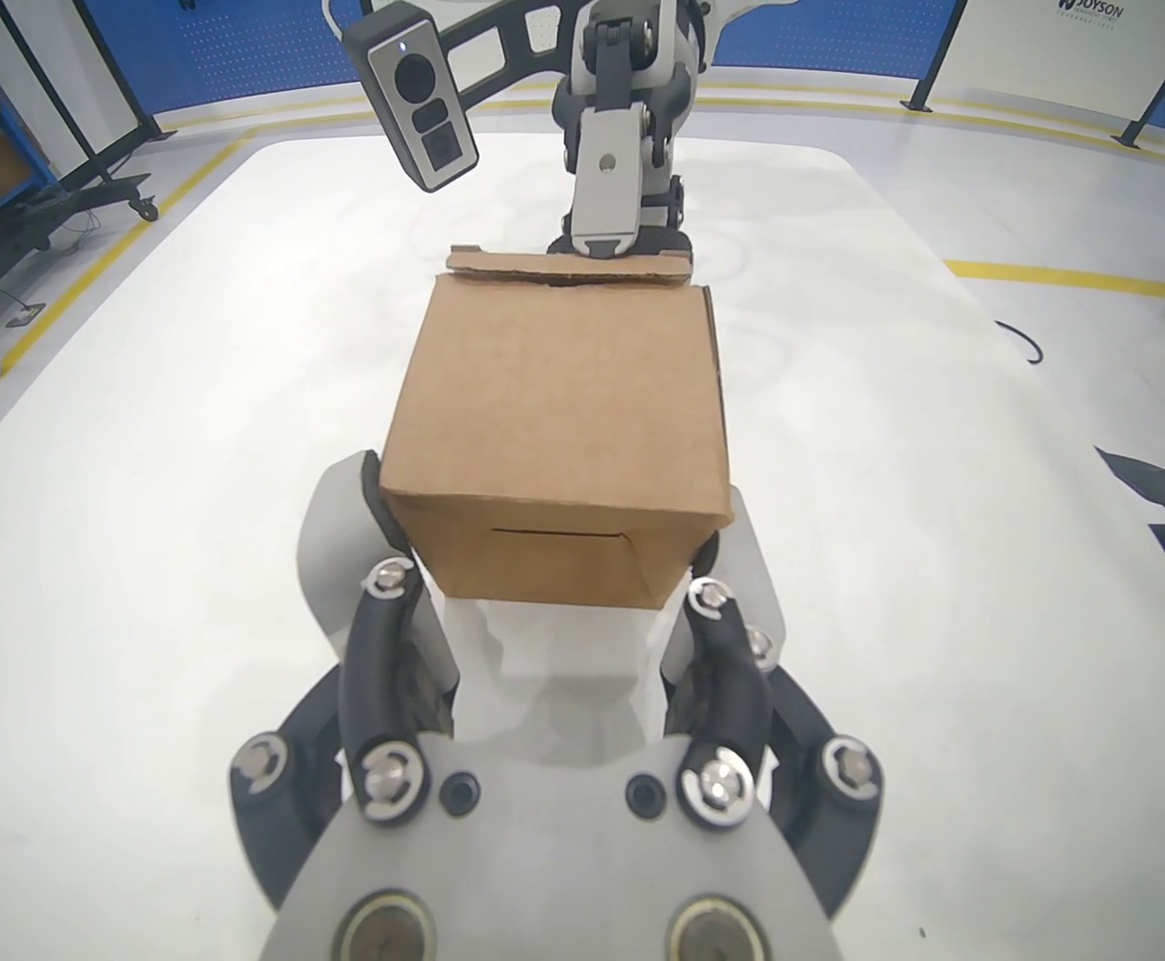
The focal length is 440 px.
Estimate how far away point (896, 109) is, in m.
2.211
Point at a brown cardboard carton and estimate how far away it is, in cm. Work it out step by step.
Pixel: (555, 400)
Edges: (388, 433), (726, 449)
Apparent span = √((726 - 388)² + (449 - 433)²) = 338 px
Actual span ≈ 7.9 cm
Depth = focal length · actual span / apparent span = 440 · 7.9 / 338 = 10.3 cm
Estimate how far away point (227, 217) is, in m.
0.336
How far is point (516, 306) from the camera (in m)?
0.128
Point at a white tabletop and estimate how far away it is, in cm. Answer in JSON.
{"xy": [180, 453], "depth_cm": 20.2}
